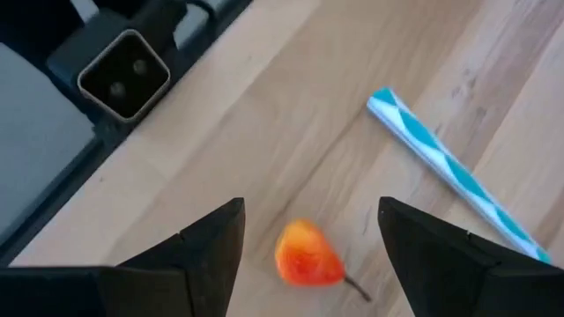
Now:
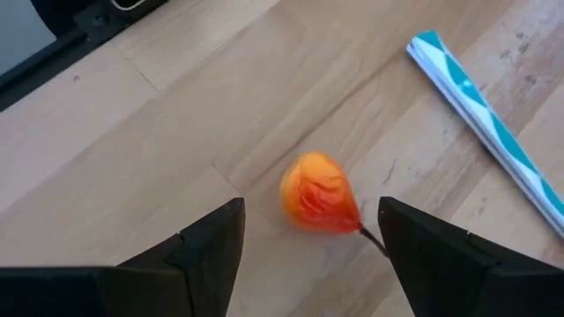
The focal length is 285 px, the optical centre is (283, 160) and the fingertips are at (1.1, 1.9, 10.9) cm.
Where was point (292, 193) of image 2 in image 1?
[284, 258]
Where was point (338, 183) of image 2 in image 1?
[319, 246]
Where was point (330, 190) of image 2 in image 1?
[315, 252]
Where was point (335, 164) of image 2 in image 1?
[315, 228]
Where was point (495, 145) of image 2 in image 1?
[453, 183]
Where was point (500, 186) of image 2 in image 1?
[464, 216]
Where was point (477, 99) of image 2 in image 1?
[431, 144]
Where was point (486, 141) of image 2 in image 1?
[446, 179]
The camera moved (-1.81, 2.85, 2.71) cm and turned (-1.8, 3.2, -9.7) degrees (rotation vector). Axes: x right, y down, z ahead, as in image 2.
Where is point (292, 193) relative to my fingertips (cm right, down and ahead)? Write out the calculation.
In image 1: (284, 258)
Lens distortion: small
With the camera's turn undone = (284, 258) rotated by (1.8, -3.2, 9.7) degrees = (253, 246)
Disparity in y = 246 - 193 = 53 px
Pixels from centre = 246 - 160 = 86 px
Depth = (focal length · move down - pixels from centre · move ahead) / disparity = (285 · 2.85 - 86 · 2.71) / 53 = (812.25 - 233.06) / 53 = 579.19 / 53 = 10.9 cm
Right of the camera = (x - centre x) · depth / focal length = (292 - 283) · 10.9 / 285 = 0.3 cm
Down from the camera = (y - centre y) · depth / focal length = (193 - 160) · 10.9 / 285 = 1.3 cm
Offset = (right, down, depth) - fingertips = (0.3, 1.3, 10.9) - (1.1, 1.9, 10.9) = (-0.8, -0.6, 0.0) cm
Would the fingertips close on that exact spot? yes
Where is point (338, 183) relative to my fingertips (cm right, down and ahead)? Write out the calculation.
In image 1: (319, 246)
Lens distortion: small
With the camera's turn undone = (319, 246) rotated by (1.8, -3.2, 9.7) degrees = (289, 239)
Disparity in y = 239 - 183 = 56 px
Pixels from centre = 239 - 160 = 79 px
Depth = (focal length · move down - pixels from centre · move ahead) / disparity = (285 · 2.85 - 79 · 2.71) / 56 = (812.25 - 214.09) / 56 = 598.16 / 56 = 10.7 cm
Right of the camera = (x - centre x) · depth / focal length = (338 - 283) · 10.7 / 285 = 2.1 cm
Down from the camera = (y - centre y) · depth / focal length = (183 - 160) · 10.7 / 285 = 0.9 cm
Offset = (right, down, depth) - fingertips = (2.1, 0.9, 10.7) - (1.1, 1.9, 10.9) = (1.0, -1.0, -0.2) cm
Would the fingertips close on that exact spot? yes
